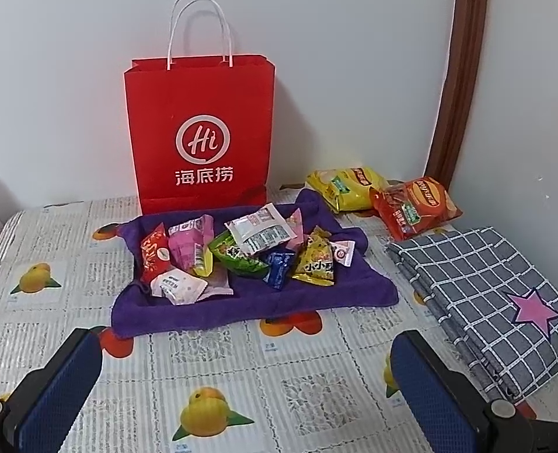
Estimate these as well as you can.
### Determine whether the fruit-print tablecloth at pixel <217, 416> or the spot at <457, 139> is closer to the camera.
The fruit-print tablecloth at pixel <217, 416>

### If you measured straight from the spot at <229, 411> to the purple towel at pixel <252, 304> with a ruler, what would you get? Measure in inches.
5.6in

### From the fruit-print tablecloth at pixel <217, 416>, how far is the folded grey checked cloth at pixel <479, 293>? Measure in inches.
16.9in

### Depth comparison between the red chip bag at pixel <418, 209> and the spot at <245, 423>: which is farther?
The red chip bag at pixel <418, 209>

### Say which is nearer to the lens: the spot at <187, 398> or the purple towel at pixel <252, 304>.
The spot at <187, 398>

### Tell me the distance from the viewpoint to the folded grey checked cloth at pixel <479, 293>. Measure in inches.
19.7in

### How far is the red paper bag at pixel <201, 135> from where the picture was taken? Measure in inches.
21.1in

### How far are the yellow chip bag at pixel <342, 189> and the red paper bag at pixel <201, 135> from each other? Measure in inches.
11.3in

